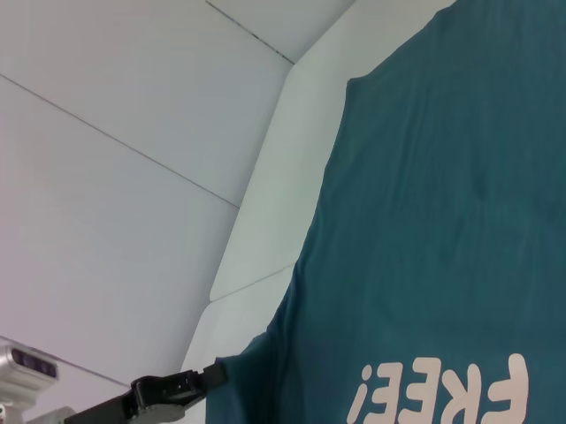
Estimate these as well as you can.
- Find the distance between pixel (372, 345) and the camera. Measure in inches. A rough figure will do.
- 19 in
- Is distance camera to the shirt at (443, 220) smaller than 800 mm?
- yes
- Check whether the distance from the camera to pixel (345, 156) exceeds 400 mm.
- yes
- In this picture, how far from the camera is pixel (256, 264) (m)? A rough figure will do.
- 0.82 m
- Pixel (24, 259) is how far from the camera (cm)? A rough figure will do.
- 84 cm
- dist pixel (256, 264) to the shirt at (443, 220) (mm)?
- 398 mm
